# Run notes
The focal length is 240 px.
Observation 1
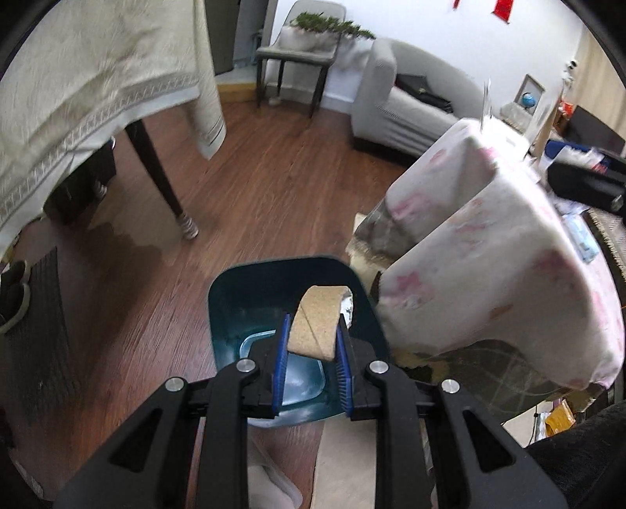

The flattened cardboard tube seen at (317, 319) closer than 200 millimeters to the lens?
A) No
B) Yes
B) Yes
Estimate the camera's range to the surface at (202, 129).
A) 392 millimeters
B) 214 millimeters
A) 392 millimeters
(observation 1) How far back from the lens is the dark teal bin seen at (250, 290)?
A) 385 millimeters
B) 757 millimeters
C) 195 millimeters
A) 385 millimeters
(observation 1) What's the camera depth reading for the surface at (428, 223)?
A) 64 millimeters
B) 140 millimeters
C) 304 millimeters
C) 304 millimeters
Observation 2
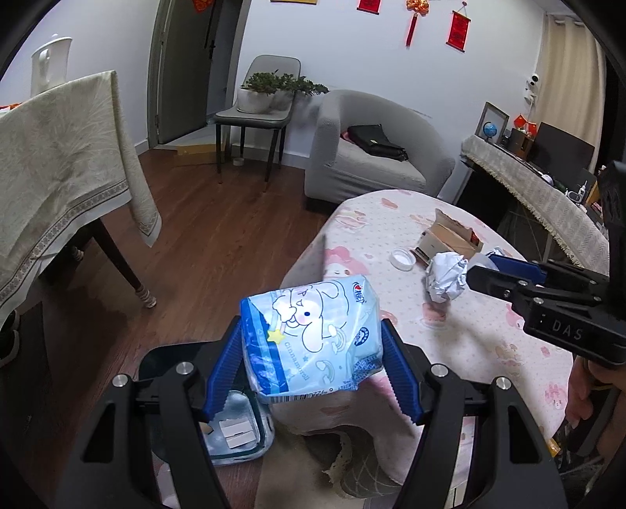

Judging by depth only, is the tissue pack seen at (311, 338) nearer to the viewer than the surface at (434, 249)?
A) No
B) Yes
B) Yes
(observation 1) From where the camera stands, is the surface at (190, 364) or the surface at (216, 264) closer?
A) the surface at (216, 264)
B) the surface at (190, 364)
B) the surface at (190, 364)
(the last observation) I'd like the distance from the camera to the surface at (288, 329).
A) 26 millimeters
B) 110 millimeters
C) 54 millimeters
B) 110 millimeters
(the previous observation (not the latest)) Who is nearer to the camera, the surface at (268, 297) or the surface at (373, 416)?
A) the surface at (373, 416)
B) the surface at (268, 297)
A) the surface at (373, 416)
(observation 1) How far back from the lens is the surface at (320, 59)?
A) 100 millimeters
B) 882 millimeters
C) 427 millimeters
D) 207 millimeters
B) 882 millimeters
